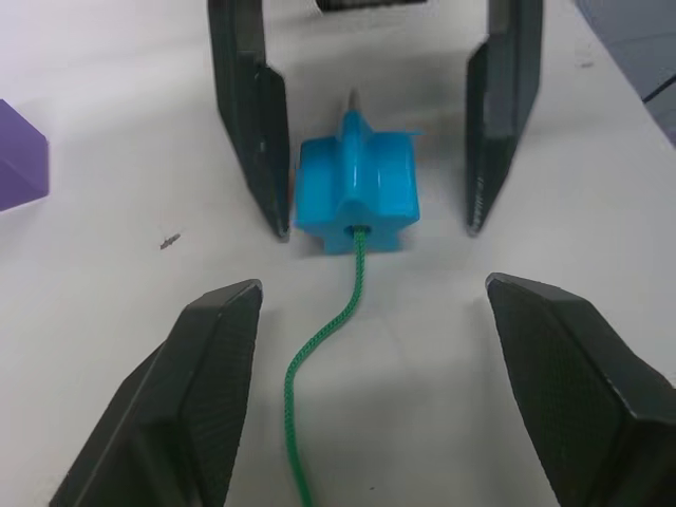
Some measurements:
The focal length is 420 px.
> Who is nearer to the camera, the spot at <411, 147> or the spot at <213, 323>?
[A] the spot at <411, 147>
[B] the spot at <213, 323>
B
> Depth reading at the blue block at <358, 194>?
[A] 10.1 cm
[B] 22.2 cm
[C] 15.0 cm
A
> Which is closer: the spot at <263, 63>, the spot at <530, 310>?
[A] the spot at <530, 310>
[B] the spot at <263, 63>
A
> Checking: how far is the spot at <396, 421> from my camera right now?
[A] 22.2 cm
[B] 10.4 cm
B
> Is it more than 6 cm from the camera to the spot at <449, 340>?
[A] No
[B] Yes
B
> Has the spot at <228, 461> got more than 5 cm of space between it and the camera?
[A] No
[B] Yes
B
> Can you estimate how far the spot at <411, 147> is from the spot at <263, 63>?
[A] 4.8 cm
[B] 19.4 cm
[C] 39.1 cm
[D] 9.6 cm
A
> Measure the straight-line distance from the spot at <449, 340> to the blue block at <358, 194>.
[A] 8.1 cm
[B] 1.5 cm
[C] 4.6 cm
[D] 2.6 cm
C
